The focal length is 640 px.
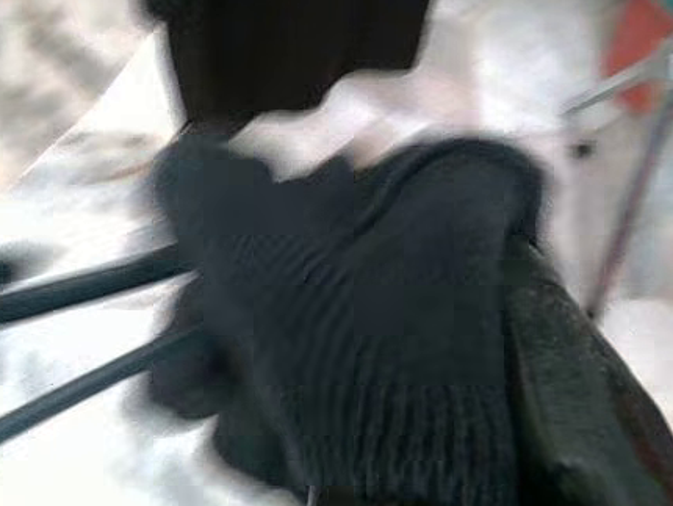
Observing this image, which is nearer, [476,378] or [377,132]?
[476,378]

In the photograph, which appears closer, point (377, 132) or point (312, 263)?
point (312, 263)

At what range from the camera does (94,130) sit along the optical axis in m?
0.991

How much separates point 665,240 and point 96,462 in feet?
2.829

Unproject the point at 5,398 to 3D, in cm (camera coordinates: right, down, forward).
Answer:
(-41.6, 18.3, 80.4)

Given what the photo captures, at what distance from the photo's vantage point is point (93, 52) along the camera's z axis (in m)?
1.063

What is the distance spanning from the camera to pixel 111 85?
103.5 centimetres

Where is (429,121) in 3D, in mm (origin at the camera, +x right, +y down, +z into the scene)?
(152, -214, 1026)

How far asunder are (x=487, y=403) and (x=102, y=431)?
2.703ft

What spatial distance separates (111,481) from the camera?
0.768 metres

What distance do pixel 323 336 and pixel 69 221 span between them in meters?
0.937

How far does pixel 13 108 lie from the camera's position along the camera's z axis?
3.281 ft

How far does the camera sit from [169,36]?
58.0cm

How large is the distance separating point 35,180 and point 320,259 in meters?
0.985

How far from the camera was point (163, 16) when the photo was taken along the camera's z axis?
55.3 centimetres

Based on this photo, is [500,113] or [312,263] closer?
[312,263]

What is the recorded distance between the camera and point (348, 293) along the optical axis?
0.211 feet
